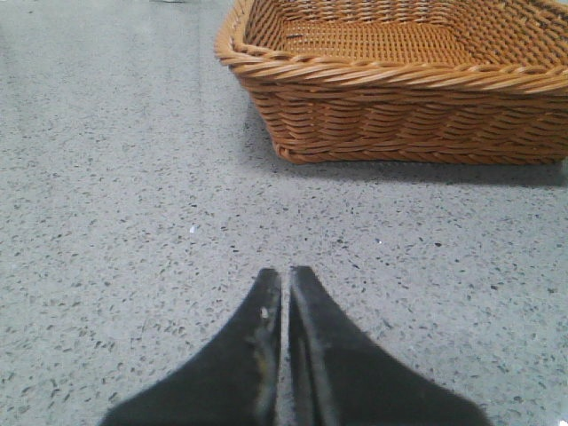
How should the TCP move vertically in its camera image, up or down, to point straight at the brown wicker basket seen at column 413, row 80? Up
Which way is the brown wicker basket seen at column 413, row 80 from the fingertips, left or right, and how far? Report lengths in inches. 2.3 in to the right
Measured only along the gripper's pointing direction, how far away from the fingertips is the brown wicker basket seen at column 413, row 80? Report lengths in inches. Approx. 4.0 in
